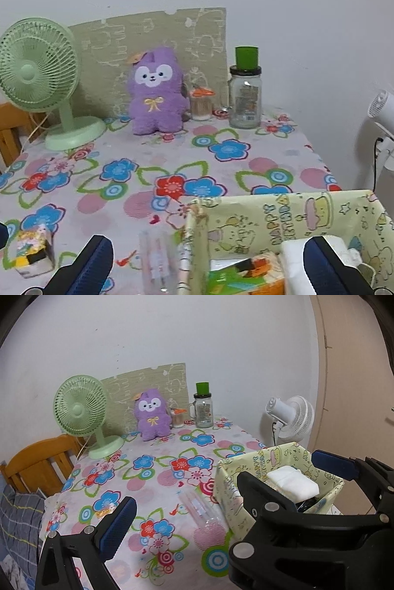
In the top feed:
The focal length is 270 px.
I need the width of the purple plush toy near (158, 91). In meters, please. Side to side, the width of the purple plush toy near (158, 91) is about 0.127 m.
If you measured from the camera, would the orange-green tissue pack near (245, 286) or the small toothpick jar near (201, 104) be closer? When the orange-green tissue pack near (245, 286) and the small toothpick jar near (201, 104) are compared by distance to the camera, the closer is the orange-green tissue pack.
